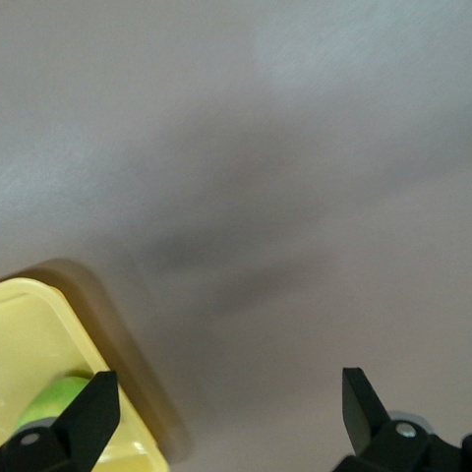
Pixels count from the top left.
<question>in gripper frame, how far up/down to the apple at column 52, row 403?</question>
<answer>down by 10.8 centimetres</answer>
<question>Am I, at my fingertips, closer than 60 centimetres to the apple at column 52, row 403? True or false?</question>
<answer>true</answer>
